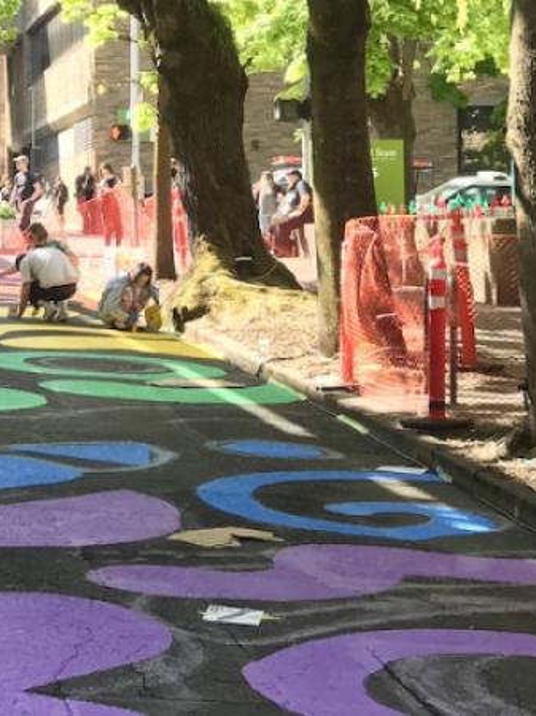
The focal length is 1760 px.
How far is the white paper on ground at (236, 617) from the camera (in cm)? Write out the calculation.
Edge pixels: (202, 611), (269, 619)
Physical size ≈ 26.9 cm
Size in the image = sqrt((269 - 202)^2 + (619 - 611)^2) = 67 px
Depth = focal length * physical size / size in the image = 1760 * 26.9 / 67 = 706.6 cm
